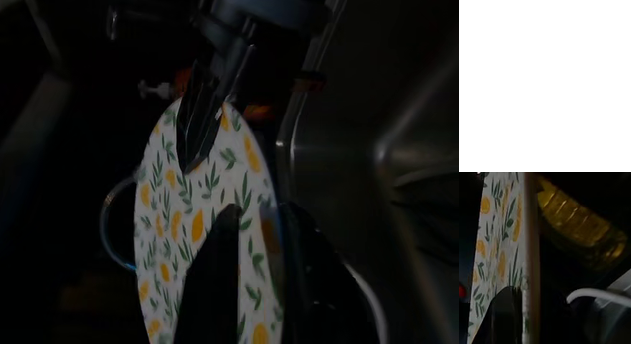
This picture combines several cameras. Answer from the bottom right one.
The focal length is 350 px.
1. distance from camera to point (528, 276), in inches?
About 2.9 inches.
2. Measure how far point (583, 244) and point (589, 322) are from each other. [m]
About 0.110 meters.
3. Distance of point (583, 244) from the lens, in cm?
About 50.9 centimeters.
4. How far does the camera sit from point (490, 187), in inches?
About 8.1 inches.
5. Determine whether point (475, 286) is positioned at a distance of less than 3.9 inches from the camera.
No.
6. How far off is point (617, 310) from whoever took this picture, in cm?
About 46.8 centimeters.
